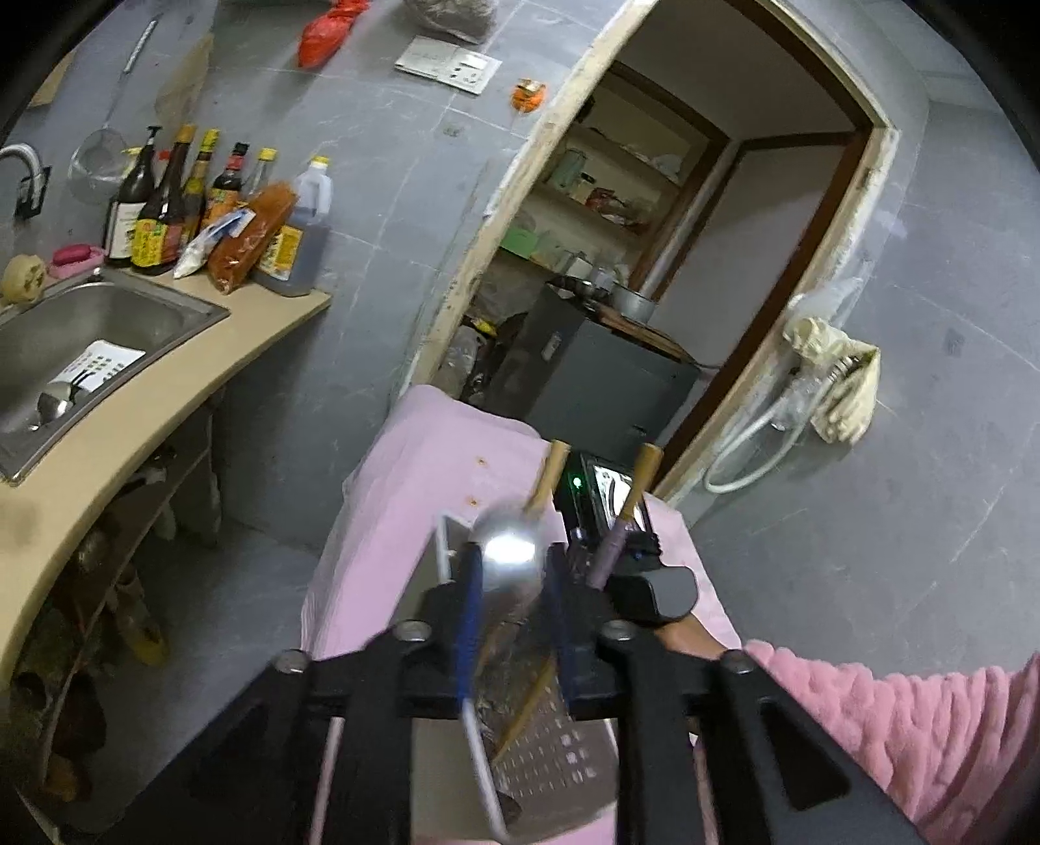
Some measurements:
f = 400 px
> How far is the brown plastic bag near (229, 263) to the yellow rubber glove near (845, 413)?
46.2 inches
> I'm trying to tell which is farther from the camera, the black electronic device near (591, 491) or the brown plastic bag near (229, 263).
the brown plastic bag
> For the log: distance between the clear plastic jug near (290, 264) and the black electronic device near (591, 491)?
24.7 inches
